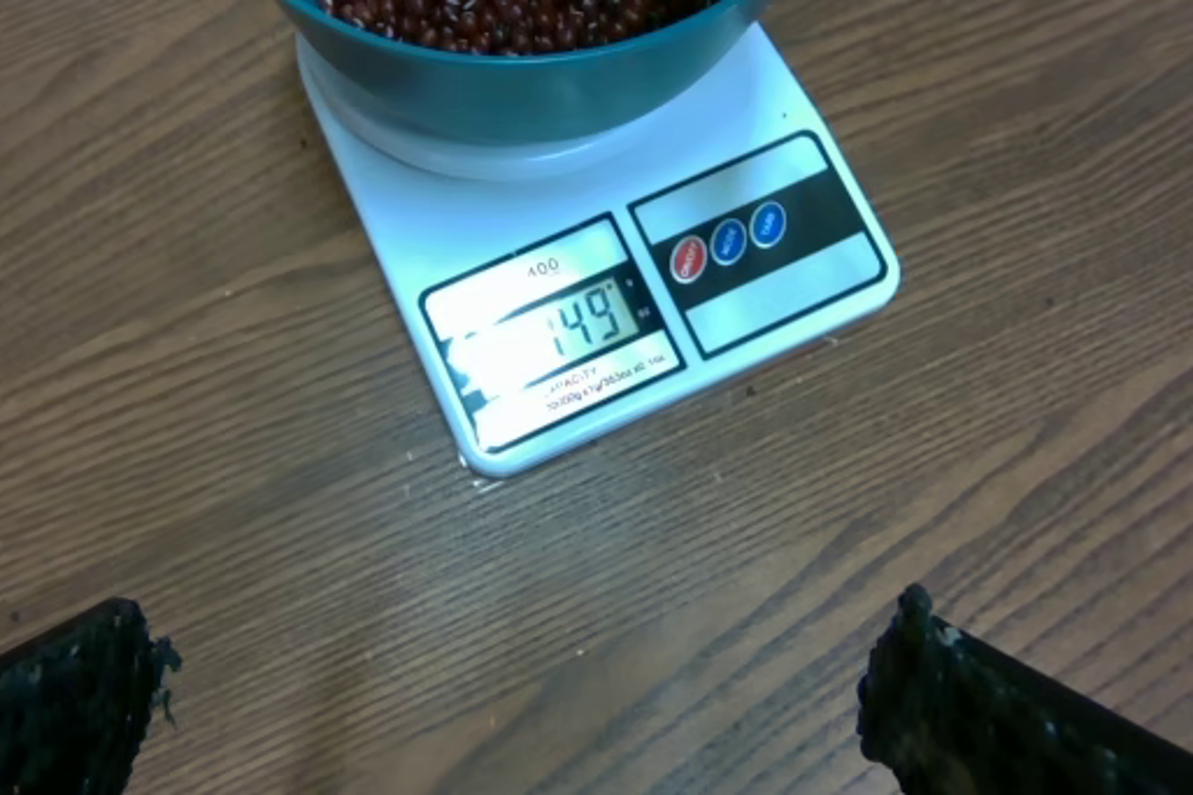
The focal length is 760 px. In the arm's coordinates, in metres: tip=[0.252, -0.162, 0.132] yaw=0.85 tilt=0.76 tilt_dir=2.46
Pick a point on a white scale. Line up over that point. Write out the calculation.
White scale: at (619, 261)
Spot straight below the gripper: (536, 630)
Gap right in the picture ≈ 0.026 m
Gap up in the picture ≈ 0.111 m
Picture right, in the arm's axes = (cos(yaw), sin(yaw)) = (cos(0.85), sin(0.85)) = (0.660, 0.751)
Picture up, in the arm's axes = (-sin(yaw), cos(yaw)) = (-0.751, 0.660)
Move = gap right × picture right + gap up × picture up = 0.026 × (0.660, 0.751) + 0.111 × (-0.751, 0.660) = (-0.066, 0.093) m
Goal = tip + move = (0.252, -0.162) + (-0.066, 0.093) = (0.186, -0.069) m
Distance to move = √((-0.066)² + 0.093²) = 0.114 m
Lined up to begin with (within 0.02 m)? 0.114 ≥ 0.02, so no
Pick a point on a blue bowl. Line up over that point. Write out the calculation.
Blue bowl: at (473, 98)
Spot straight below the gripper: (536, 630)
Gap right in the picture ≈ -0.014 m
Gap up in the picture ≈ 0.122 m
Picture right, in the arm's axes = (cos(yaw), sin(yaw)) = (cos(0.85), sin(0.85)) = (0.660, 0.751)
Picture up, in the arm's axes = (-sin(yaw), cos(yaw)) = (-0.751, 0.660)
Move = gap right × picture right + gap up × picture up = -0.014 × (0.660, 0.751) + 0.122 × (-0.751, 0.660) = (-0.101, 0.070) m
Goal = tip + move = (0.252, -0.162) + (-0.101, 0.070) = (0.151, -0.092) m
Distance to move = √((-0.101)² + 0.070²) = 0.123 m
Lined up to begin with (within 0.02 m)? 0.123 ≥ 0.02, so no
